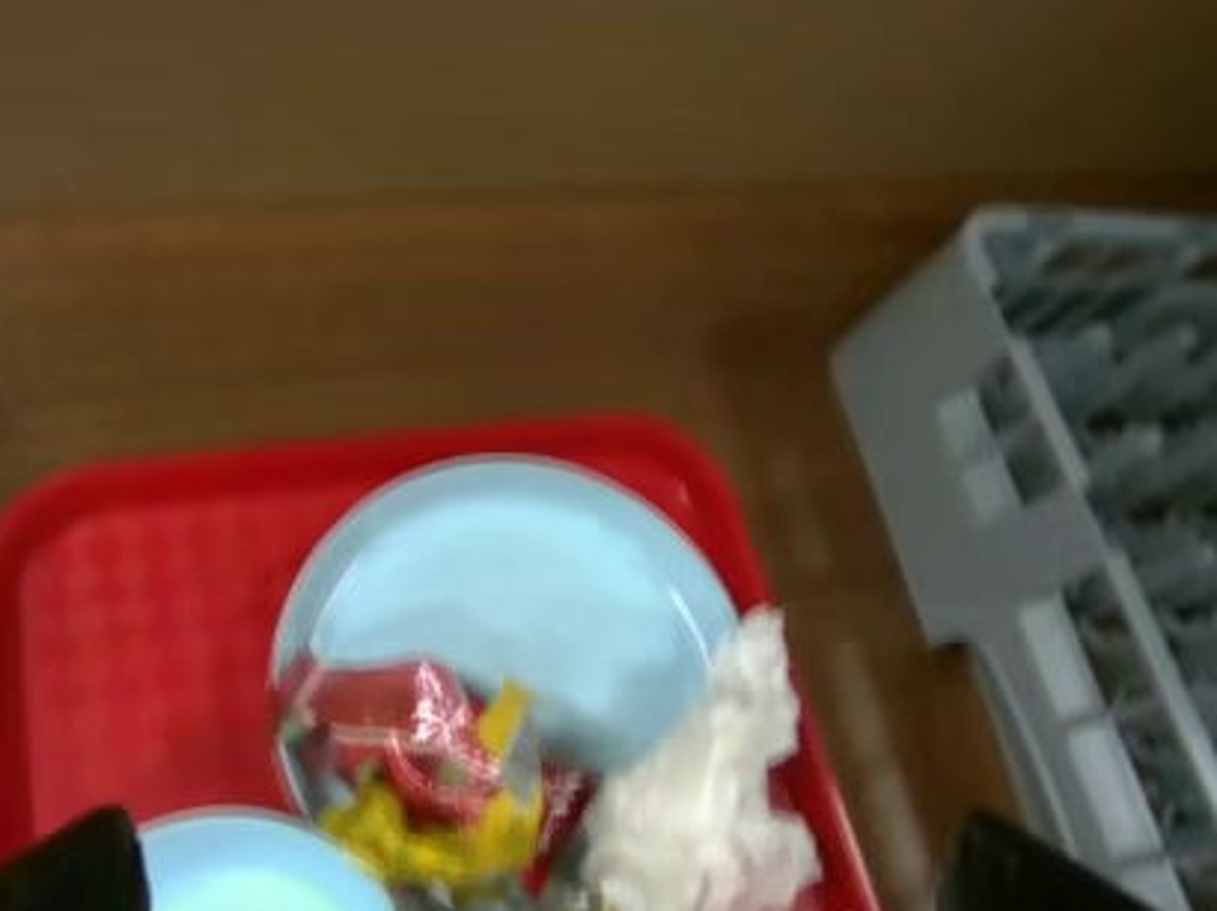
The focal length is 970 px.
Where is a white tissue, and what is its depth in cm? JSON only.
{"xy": [700, 864], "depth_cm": 32.3}
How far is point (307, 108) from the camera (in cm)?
39.9
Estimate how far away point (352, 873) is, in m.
0.287
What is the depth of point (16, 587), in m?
0.343
